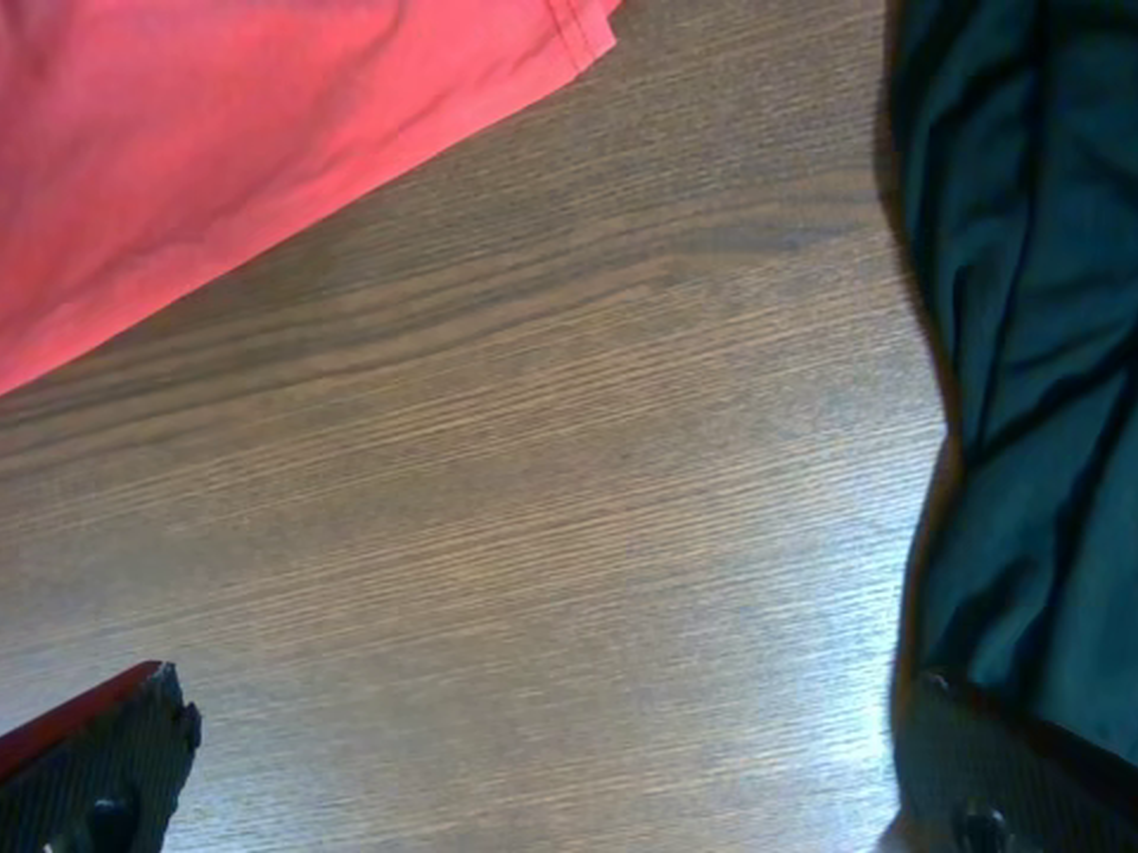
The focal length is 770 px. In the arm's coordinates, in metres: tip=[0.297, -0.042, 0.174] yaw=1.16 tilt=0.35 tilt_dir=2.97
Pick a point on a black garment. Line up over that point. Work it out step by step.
Black garment: pixel (1087, 356)
Going straight down, the gripper lands at: (590, 475)
Offset right in the image ~ 0.155 m
Offset up in the image ~ 0.044 m
Image right, in the arm's axes = (cos(yaw), sin(yaw)) = (cos(1.16), sin(1.16)) = (0.399, 0.917)
Image up, in the arm's axes = (-sin(yaw), cos(yaw)) = (-0.917, 0.399)
Move = offset right * image right + offset up * image up = 0.155 * (0.399, 0.917) + 0.044 * (-0.917, 0.399) = (0.021, 0.160) m
Target = tip + move = (0.297, -0.042) + (0.021, 0.160) = (0.318, 0.118) m
Distance to move = sqrt(0.021**2 + 0.160**2) = 0.161 m
Lined up already (within 0.02 m)? 0.161 >= 0.02, so no
